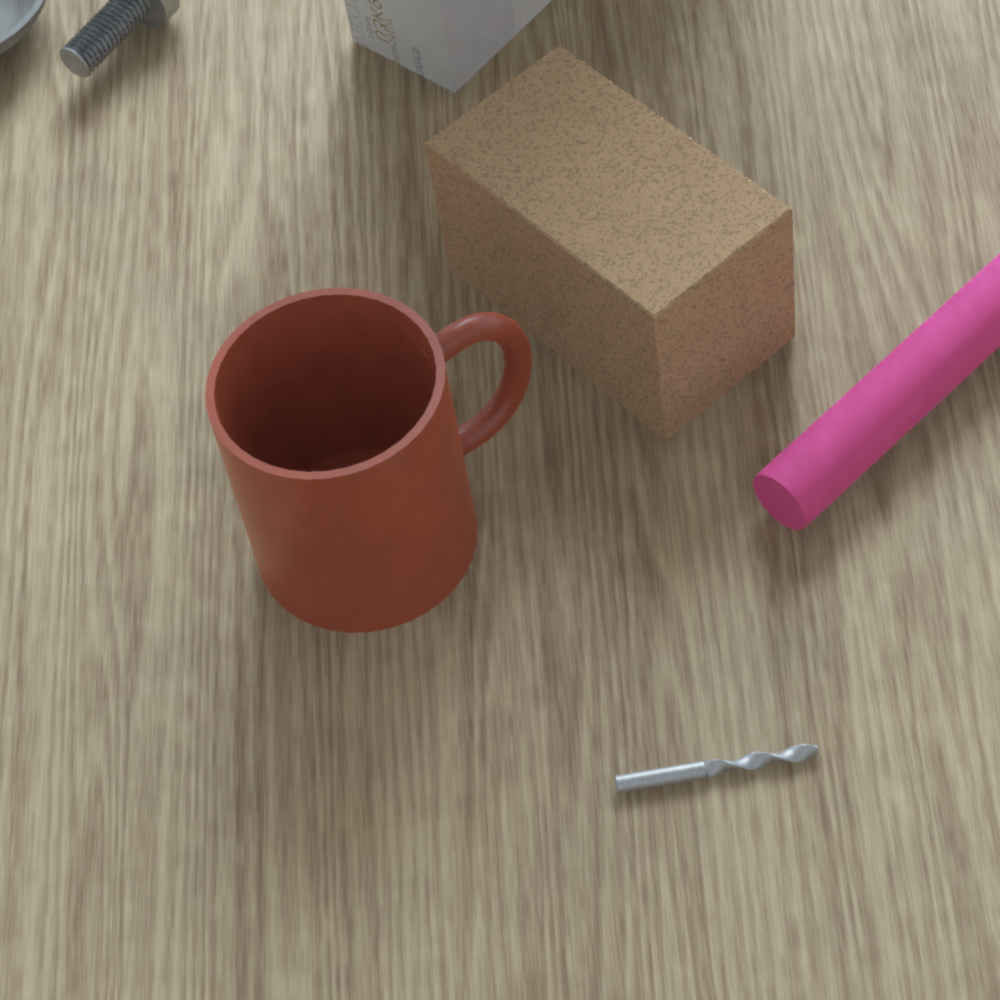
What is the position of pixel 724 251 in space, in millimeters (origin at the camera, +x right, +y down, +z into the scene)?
(78, -86, 891)

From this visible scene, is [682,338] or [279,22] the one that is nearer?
[682,338]

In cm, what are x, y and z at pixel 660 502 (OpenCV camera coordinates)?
(5.7, 0.1, 92.0)

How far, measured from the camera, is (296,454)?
0.931 m

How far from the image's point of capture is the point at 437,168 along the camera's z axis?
942mm

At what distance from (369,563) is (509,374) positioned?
89 mm

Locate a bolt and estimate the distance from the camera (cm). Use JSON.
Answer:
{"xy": [112, 31], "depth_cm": 106.5}

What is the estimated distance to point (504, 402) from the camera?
912 mm

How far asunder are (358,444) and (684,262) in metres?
0.141

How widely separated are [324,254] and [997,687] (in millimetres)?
319

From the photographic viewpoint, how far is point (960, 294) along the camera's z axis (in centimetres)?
93.0

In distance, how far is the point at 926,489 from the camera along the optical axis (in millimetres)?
911

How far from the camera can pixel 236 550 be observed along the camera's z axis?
36.53 inches

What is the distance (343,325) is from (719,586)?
15.9 centimetres

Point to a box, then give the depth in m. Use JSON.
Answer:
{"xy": [615, 239], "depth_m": 0.899}

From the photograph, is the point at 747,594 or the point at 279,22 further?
the point at 279,22

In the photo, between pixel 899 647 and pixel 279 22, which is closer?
pixel 899 647

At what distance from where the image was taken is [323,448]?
93.7 centimetres

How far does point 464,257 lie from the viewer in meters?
0.975
